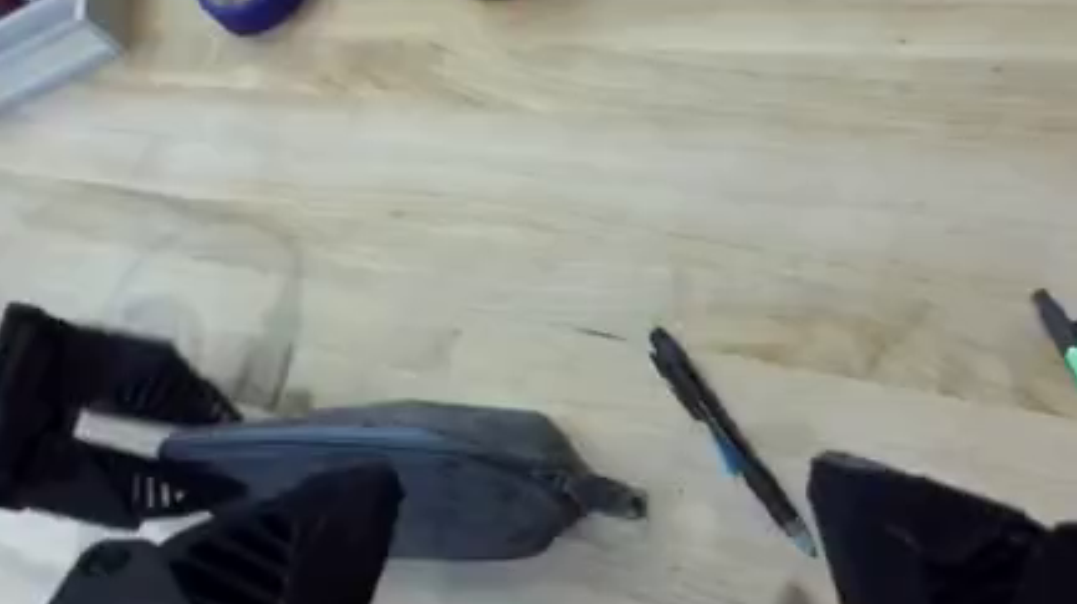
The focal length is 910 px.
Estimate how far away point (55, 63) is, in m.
0.76
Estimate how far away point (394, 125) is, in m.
0.62
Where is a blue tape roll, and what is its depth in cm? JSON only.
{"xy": [230, 16], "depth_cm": 68.2}
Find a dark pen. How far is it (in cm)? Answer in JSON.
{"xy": [672, 364], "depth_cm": 48.3}
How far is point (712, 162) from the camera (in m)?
0.52
